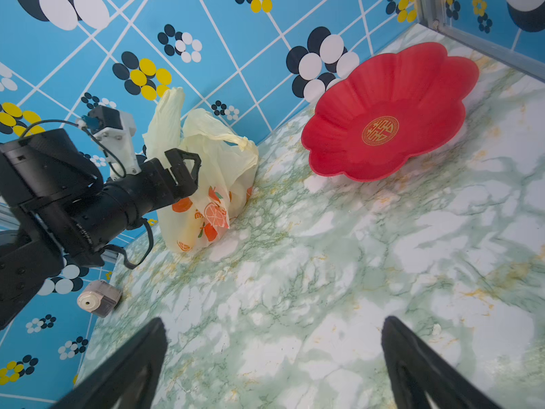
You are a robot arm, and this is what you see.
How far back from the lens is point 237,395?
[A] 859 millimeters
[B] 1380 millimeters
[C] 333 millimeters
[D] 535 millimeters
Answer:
[C]
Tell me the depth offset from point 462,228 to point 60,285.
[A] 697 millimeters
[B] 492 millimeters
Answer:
[B]
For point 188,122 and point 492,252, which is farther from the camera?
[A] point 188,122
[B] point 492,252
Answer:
[A]
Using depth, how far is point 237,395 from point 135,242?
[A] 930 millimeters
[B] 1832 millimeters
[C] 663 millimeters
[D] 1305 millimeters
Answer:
[C]
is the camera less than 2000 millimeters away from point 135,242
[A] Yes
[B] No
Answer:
[A]
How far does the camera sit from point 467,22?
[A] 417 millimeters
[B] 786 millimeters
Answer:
[A]
